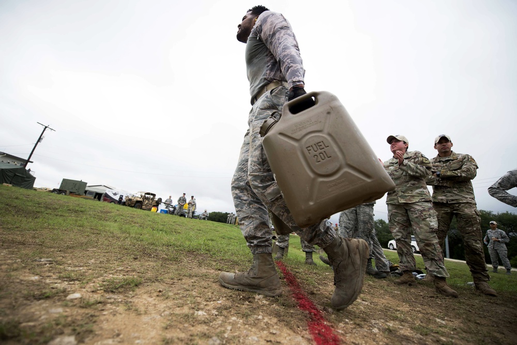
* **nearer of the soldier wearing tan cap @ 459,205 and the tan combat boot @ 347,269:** The tan combat boot.
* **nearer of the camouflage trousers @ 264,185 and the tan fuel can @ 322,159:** The tan fuel can.
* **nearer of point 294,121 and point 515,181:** Point 294,121.
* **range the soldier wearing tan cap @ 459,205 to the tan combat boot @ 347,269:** 1.77 metres.
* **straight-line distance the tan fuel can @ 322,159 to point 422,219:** 1.59 metres.
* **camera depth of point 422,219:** 2.16 metres.
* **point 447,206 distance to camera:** 2.41 metres.
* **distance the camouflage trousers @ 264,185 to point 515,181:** 2.21 metres.
